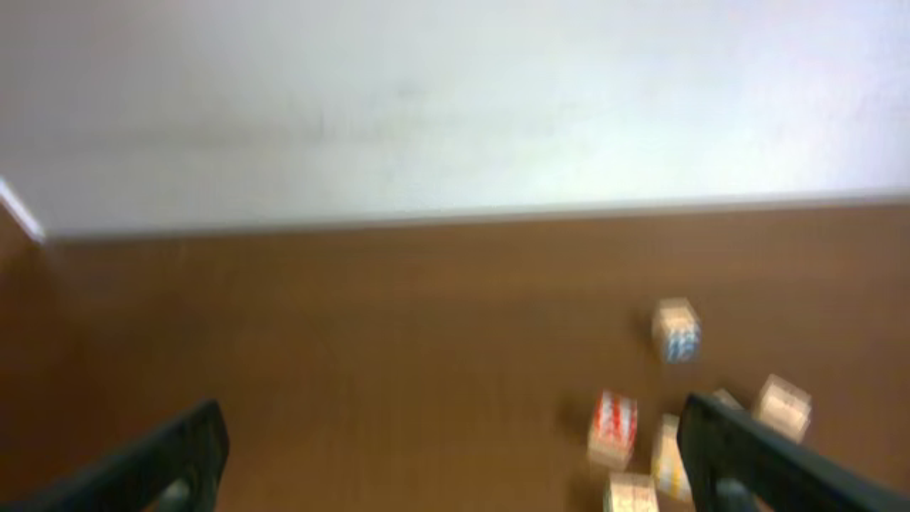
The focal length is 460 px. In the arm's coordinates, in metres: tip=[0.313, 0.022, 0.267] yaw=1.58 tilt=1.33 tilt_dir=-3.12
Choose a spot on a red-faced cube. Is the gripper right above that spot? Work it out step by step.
Red-faced cube: pixel (614, 425)
Spot straight below the gripper: below the picture
Gap right in the picture ~ 0.115 m
Gap up in the picture ~ 0.142 m
Picture right, in the arm's axes = (cos(yaw), sin(yaw)) = (cos(1.58), sin(1.58)) = (-0.009, 1.000)
Picture up, in the arm's axes = (-sin(yaw), cos(yaw)) = (-1.000, -0.009)
Move = gap right * picture right + gap up * picture up = 0.115 * (-0.009, 1.000) + 0.142 * (-1.000, -0.009) = (-0.143, 0.114) m
Target = tip + move = (0.313, 0.022) + (-0.143, 0.114) = (0.170, 0.136) m
Distance to move = sqrt((-0.143)**2 + 0.114**2) = 0.183 m
Lined up (within 0.02 m)? 0.183 >= 0.02, so no
